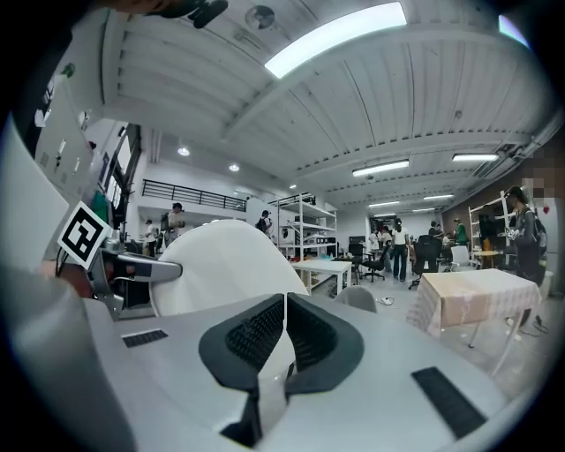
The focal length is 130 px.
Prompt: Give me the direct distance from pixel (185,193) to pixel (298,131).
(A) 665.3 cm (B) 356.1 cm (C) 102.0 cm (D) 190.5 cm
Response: (A)

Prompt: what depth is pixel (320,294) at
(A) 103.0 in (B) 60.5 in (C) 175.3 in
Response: (A)

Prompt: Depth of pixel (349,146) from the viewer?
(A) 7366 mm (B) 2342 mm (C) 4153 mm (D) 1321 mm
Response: (B)

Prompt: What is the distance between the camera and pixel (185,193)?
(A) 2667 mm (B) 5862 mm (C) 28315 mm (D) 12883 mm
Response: (B)

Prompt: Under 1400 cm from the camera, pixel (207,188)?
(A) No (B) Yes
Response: (B)

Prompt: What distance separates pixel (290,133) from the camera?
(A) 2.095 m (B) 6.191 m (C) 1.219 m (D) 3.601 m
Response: (A)

